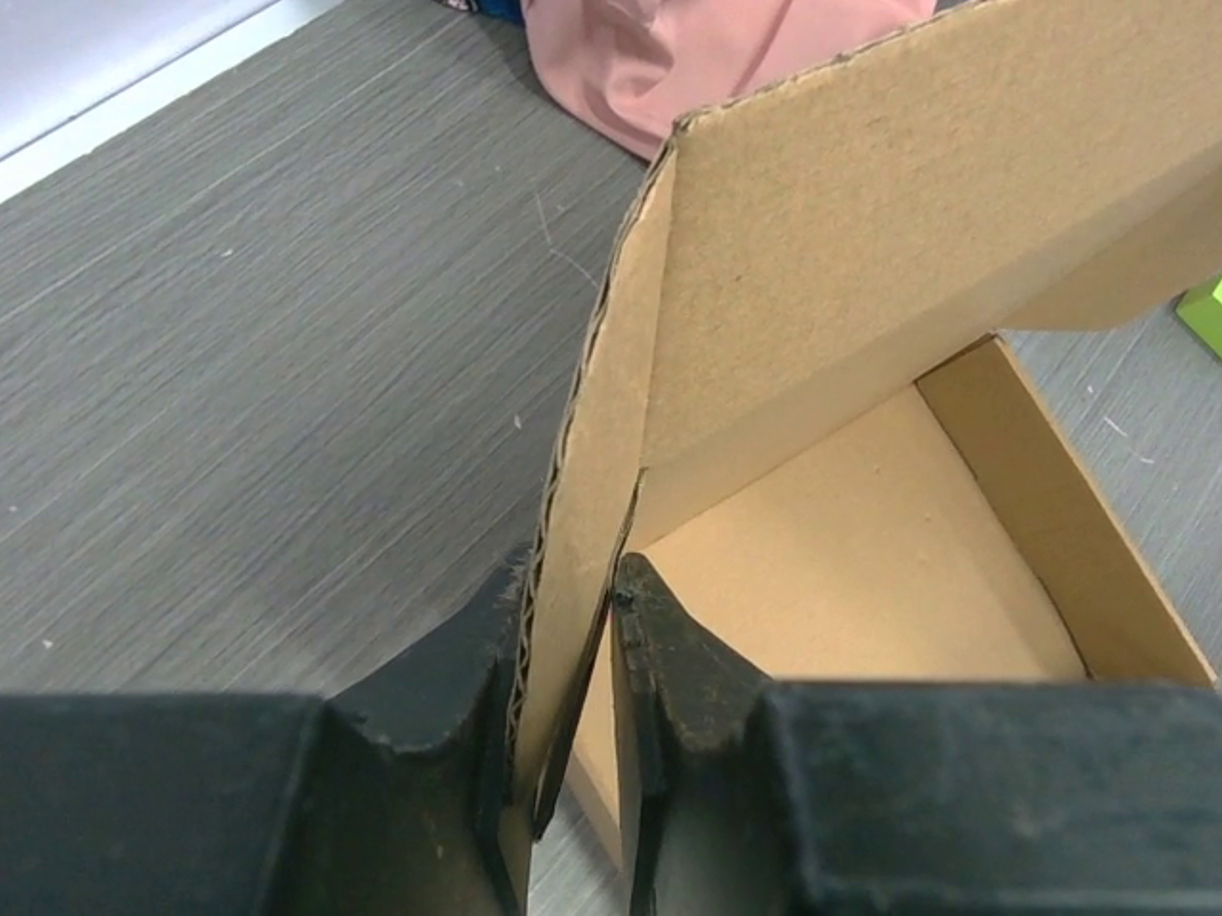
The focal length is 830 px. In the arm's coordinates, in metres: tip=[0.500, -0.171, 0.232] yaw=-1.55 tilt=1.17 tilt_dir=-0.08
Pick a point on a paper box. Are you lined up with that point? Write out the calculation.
Paper box: at (1037, 161)
Where the gripper would land if lowered straight down: (574, 561)
Error right in the picture ≈ 0.057 m
Error up in the picture ≈ 0.051 m
Picture right, in the arm's axes = (cos(yaw), sin(yaw)) = (cos(-1.55), sin(-1.55)) = (0.021, -1.000)
Picture up, in the arm's axes = (-sin(yaw), cos(yaw)) = (1.000, 0.021)
Move = error right × picture right + error up × picture up = 0.057 × (0.021, -1.000) + 0.051 × (1.000, 0.021) = (0.052, -0.056) m
Goal = tip + move = (0.500, -0.171) + (0.052, -0.056) = (0.552, -0.227) m
Distance to move = √(0.052² + (-0.056)²) = 0.076 m
Lined up (within 0.02 m)? 0.076 ≥ 0.02, so no
